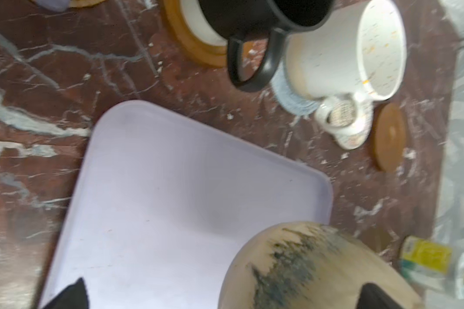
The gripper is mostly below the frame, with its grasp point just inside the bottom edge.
(1) How big is the sideways gap from the hand to the beige mug @ (302, 303), and which way? (in cm) Number only. Count right as positive.
Solution: 3.7
(2) To line the tool tip up with the beige mug @ (302, 303), do you move up or down in the image?
Solution: down
(3) fingertips to the beige mug @ (302, 303), forward component along the tool axis only? (in cm) Number only.
Solution: 2.2
